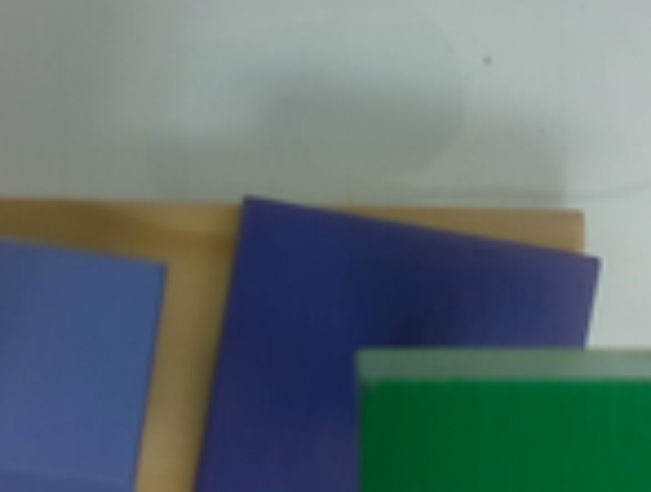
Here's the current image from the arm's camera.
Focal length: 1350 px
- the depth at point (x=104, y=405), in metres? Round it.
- Depth: 0.23 metres.
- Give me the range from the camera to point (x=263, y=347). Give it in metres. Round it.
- Somewhere near 0.28 metres.
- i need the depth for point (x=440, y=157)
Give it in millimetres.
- Approximately 324 millimetres.
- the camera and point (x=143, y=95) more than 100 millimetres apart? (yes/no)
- Yes.
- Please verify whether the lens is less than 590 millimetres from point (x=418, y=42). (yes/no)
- Yes.
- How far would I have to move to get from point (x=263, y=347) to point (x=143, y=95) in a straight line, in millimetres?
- Close to 72 millimetres.
